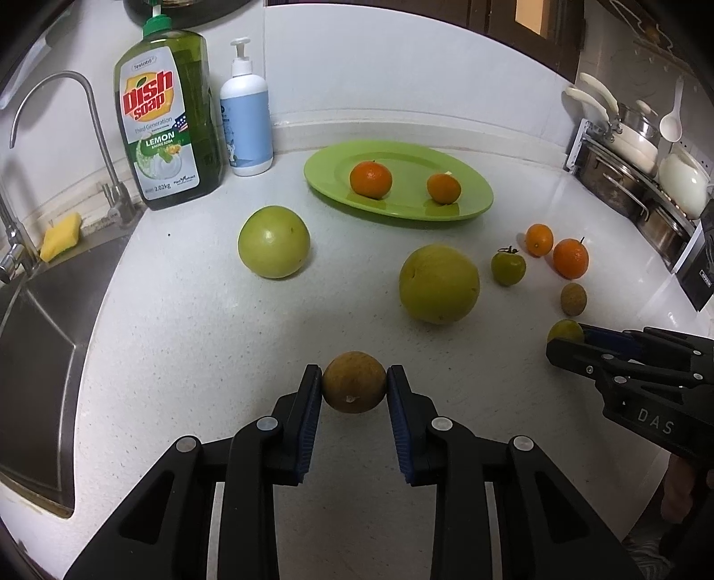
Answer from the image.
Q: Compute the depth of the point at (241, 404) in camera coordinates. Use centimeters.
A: It's 13.3 cm away.
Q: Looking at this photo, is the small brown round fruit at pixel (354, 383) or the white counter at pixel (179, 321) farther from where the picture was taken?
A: The white counter is deeper.
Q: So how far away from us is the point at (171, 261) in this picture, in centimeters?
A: 20.5 cm.
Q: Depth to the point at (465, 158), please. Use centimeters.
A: The point at (465, 158) sits about 40.2 cm away.
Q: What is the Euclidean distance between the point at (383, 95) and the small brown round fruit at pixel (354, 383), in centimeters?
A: Close to 43.5 cm.
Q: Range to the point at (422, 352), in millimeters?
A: Estimated at 160 mm.
